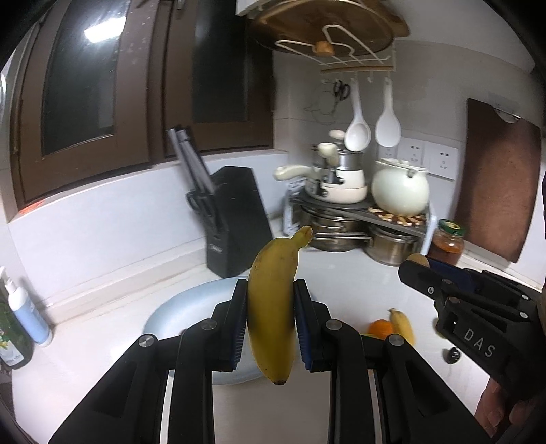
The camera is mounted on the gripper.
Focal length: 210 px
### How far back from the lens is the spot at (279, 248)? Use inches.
around 4.8 inches

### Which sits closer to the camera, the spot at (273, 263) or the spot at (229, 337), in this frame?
the spot at (229, 337)

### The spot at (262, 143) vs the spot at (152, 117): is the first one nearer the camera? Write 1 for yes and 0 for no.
0

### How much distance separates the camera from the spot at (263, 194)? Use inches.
around 23.6 inches

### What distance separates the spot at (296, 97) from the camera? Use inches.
around 21.6 inches

